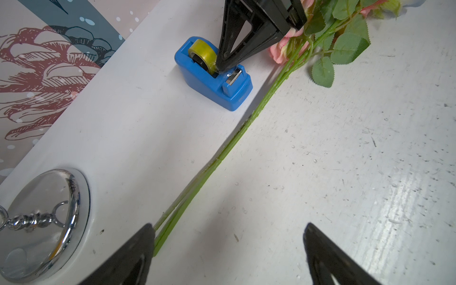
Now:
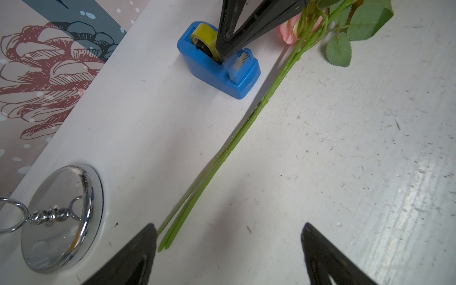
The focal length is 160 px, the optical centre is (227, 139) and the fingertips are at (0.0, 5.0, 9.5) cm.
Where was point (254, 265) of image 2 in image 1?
[240, 274]
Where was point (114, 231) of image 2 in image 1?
[99, 238]
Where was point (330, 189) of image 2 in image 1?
[314, 200]
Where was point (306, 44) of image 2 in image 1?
[294, 65]
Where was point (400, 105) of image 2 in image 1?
[376, 124]
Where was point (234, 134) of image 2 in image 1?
[226, 144]
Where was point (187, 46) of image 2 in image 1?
[184, 58]
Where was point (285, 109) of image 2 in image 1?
[274, 122]
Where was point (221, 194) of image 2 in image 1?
[210, 202]
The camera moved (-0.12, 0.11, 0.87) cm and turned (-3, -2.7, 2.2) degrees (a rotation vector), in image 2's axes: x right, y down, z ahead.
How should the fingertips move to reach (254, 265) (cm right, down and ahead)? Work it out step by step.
Match in image 1: (240, 274)
Lens distortion: small
With the camera's turn undone = (240, 274) rotated by (3, 2.7, -2.2) degrees = (252, 260)
Shift in y = 260 − 265 = -5 px, too small to triangulate
Depth ≈ 17.0 cm
Right of the camera ≈ 2.9 cm
Down from the camera ≈ 12.5 cm
Offset = (right, down, depth) − fingertips = (2.9, 12.5, 17.0) − (0.0, 5.0, 9.5) = (2.9, 7.5, 7.5) cm
Is that point where the fingertips would close? no
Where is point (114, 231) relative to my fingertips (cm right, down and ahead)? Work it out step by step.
Match in image 1: (99, 238)
Lens distortion: small
With the camera's turn undone = (99, 238) rotated by (3, 2.7, -2.2) degrees = (118, 228)
Shift in x = 118 − 114 = 4 px, too small to triangulate
Depth ≈ 22.9 cm
Right of the camera ≈ -16.1 cm
Down from the camera ≈ 12.4 cm
Offset = (right, down, depth) − fingertips = (-16.1, 12.4, 22.9) − (0.0, 5.0, 9.5) = (-16.1, 7.4, 13.4) cm
Is that point where the fingertips would close? no
